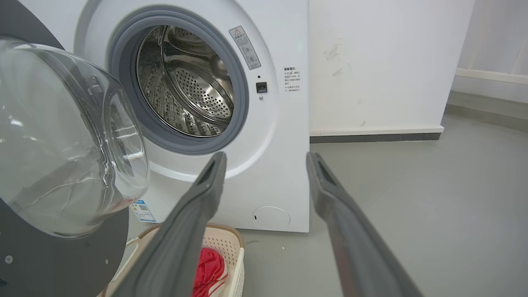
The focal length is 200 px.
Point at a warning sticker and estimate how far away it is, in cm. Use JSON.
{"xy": [237, 32], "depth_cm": 39.1}
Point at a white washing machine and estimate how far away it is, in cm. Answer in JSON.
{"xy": [204, 57], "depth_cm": 80.1}
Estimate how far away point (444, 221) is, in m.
0.65
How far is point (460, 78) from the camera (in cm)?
125.9
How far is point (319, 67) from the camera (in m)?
0.94
